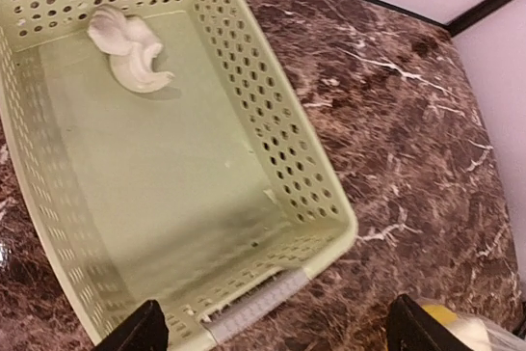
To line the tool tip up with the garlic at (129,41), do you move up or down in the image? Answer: up
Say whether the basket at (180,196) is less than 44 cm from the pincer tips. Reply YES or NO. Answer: YES
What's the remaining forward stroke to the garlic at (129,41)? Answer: 20.2 cm
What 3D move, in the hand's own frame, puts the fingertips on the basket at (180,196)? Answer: 8.1 cm left, then 6.8 cm down, then 17.1 cm forward
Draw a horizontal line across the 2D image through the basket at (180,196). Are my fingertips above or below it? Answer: below
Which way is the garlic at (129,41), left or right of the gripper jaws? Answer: left
